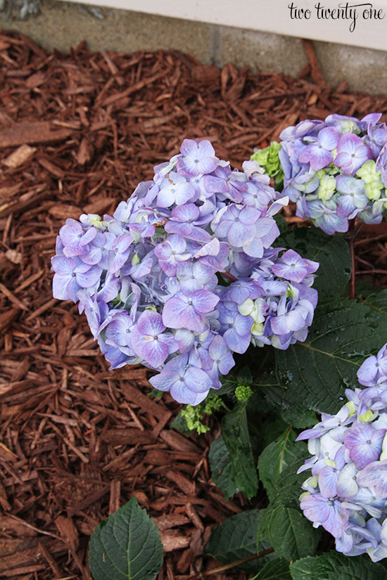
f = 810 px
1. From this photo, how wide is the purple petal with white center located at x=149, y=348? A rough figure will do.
3 cm
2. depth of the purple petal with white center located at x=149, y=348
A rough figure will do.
59 cm
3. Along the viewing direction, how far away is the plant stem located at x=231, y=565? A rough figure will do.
74 cm
